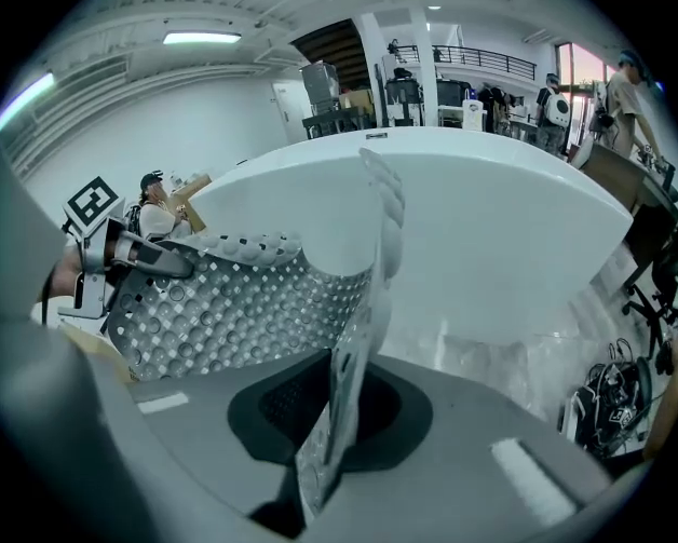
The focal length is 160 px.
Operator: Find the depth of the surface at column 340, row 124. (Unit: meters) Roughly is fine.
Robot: around 2.24 m
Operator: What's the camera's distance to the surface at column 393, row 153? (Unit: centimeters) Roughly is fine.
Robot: around 19 cm
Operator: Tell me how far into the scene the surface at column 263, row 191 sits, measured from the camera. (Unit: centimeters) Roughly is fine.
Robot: around 34 cm
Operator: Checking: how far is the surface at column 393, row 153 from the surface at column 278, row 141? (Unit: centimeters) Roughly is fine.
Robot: around 474 cm
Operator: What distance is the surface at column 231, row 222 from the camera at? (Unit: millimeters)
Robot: around 506 mm
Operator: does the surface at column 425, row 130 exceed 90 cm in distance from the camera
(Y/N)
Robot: N
